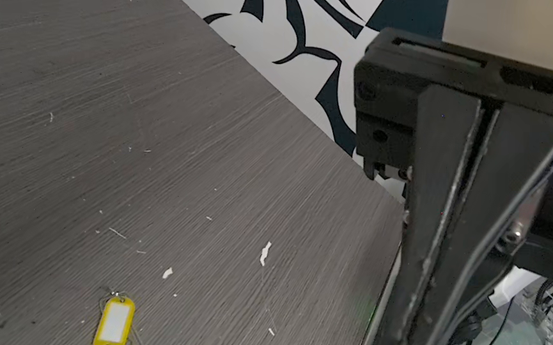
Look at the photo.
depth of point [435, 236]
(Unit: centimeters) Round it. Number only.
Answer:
11
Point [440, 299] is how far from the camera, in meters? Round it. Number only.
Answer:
0.10
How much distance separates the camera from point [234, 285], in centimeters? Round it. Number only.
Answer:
47
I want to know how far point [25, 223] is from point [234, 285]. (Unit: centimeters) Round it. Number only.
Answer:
18
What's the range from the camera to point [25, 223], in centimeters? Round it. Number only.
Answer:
42
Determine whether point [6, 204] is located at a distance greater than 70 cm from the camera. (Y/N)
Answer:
N
